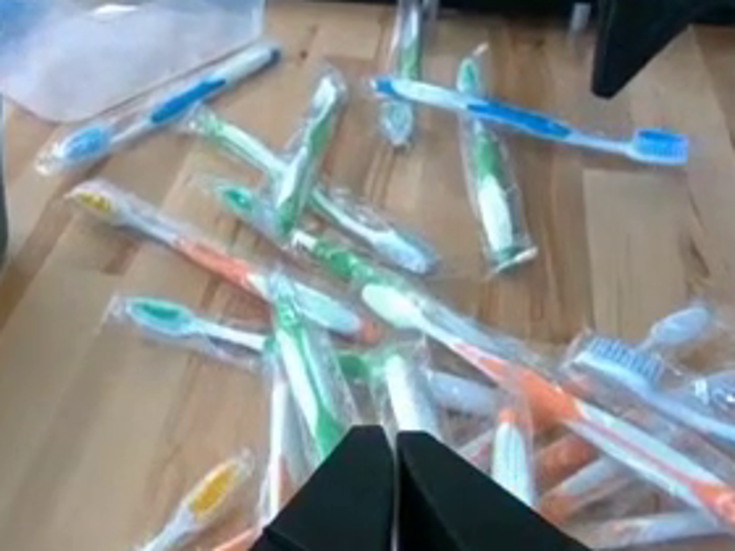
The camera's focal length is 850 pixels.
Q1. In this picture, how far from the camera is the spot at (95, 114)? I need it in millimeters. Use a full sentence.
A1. Seen from the camera, the spot at (95, 114) lies at a depth of 527 mm.

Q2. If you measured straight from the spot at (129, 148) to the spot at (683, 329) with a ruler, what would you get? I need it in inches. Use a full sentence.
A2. The segment joining the spot at (129, 148) and the spot at (683, 329) has a length of 12.5 in.

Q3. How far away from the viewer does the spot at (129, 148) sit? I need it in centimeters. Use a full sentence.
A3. The range from the camera to the spot at (129, 148) is 49.8 cm.

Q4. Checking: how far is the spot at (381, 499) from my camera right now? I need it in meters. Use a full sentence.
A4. The range from the camera to the spot at (381, 499) is 0.083 m.

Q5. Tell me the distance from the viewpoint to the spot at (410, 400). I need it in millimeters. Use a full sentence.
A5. The spot at (410, 400) lies at roughly 320 mm from the camera.

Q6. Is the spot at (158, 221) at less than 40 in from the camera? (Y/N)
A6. Y

